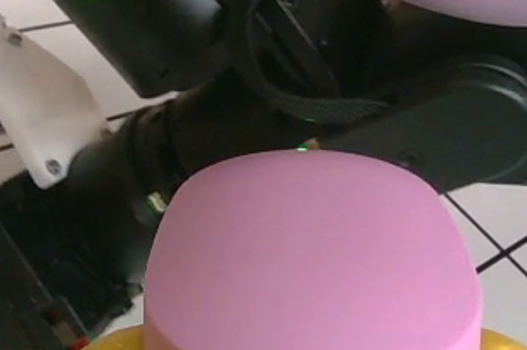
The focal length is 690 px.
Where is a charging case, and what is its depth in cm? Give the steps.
Pixel: (313, 290)
Edge pixels: (144, 344), (479, 344)
Apparent size = 479 - 144 = 335 px
True size ≈ 3.6 cm
Depth = focal length × true size / apparent size = 690 × 3.6 / 335 = 7.4 cm
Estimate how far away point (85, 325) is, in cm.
23.6
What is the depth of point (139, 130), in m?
0.24
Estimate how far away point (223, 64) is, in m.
0.20
